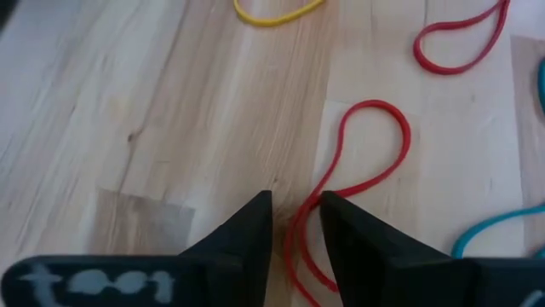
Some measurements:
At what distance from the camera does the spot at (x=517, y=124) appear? About 11.4 cm
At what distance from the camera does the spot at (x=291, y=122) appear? About 11.3 cm
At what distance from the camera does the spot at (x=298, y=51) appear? About 12.2 cm
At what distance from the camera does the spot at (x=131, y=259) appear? About 3.6 cm
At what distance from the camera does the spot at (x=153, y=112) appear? About 11.4 cm
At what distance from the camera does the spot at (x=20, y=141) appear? About 11.0 cm
